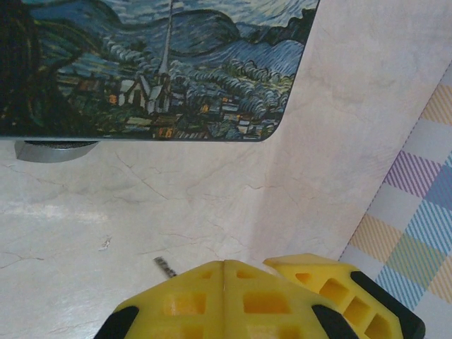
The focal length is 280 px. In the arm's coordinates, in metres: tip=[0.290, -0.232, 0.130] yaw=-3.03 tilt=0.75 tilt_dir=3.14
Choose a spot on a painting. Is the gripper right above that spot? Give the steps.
Painting: pixel (142, 70)
Where the gripper would land: (93, 160)
Offset right in the image ≈ 0.000 m
Offset up in the image ≈ 0.060 m
Image right, in the arm's axes = (cos(yaw), sin(yaw)) = (cos(-3.03), sin(-3.03)) = (-0.994, -0.111)
Image up, in the arm's axes = (-sin(yaw), cos(yaw)) = (0.111, -0.994)
Move = offset right × image right + offset up × image up = 0.000 × (-0.994, -0.111) + 0.060 × (0.111, -0.994) = (0.007, -0.060) m
Goal = tip + move = (0.290, -0.232) + (0.007, -0.060) = (0.297, -0.292) m
Length of the move = √(0.007² + (-0.060)²) = 0.060 m
Lined up (within 0.02 m)? 0.060 ≥ 0.02, so no
